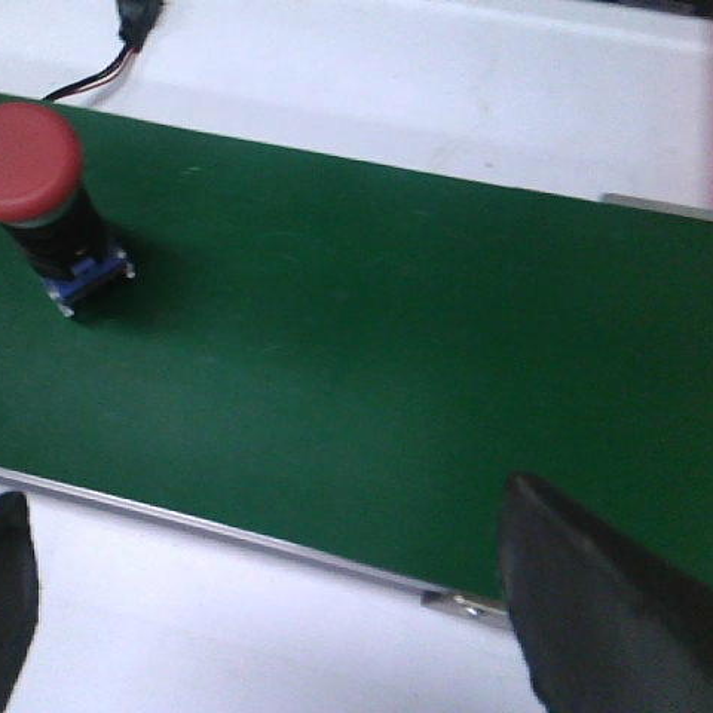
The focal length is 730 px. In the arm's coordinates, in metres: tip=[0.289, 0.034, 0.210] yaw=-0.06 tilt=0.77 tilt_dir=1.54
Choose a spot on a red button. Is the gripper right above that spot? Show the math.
Red button: pixel (34, 193)
Spot straight below the gripper: (293, 614)
Offset right in the picture ≈ -0.063 m
Offset up in the picture ≈ 0.093 m
Picture right, in the arm's axes = (cos(yaw), sin(yaw)) = (cos(-0.06), sin(-0.06)) = (0.998, -0.060)
Picture up, in the arm's axes = (-sin(yaw), cos(yaw)) = (0.060, 0.998)
Move = offset right · picture right + offset up · picture up = -0.063 · (0.998, -0.060) + 0.093 · (0.060, 0.998) = (-0.057, 0.097) m
Goal = tip + move = (0.289, 0.034) + (-0.057, 0.097) = (0.232, 0.131) m
Length of the move = √((-0.057)² + 0.097²) = 0.113 m
Lined up (within 0.02 m)? 0.113 ≥ 0.02, so no
